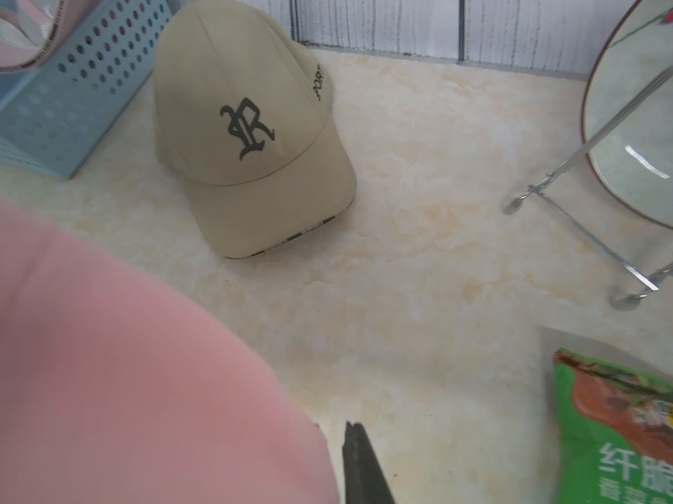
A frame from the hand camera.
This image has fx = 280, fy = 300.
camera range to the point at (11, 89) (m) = 0.271
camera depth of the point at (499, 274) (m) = 0.244
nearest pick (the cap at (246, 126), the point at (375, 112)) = cap at (246, 126)
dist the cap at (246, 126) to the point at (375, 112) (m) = 0.155
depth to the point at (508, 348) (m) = 0.220
